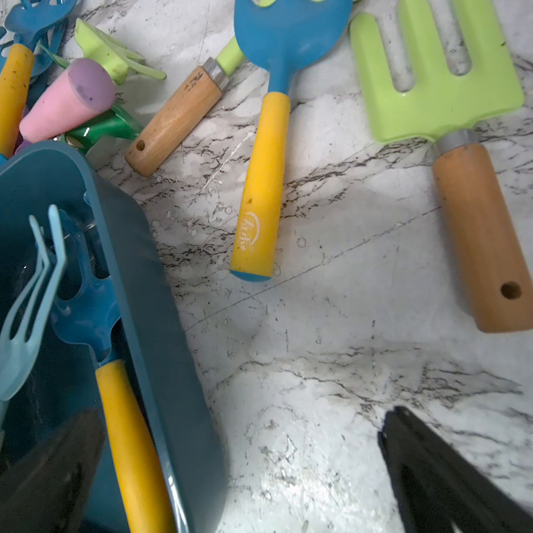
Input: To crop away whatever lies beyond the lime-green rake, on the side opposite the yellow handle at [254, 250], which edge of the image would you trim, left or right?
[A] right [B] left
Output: A
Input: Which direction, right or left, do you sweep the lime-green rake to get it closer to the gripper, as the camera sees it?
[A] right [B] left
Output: B
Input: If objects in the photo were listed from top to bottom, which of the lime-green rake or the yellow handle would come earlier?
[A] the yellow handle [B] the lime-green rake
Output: B
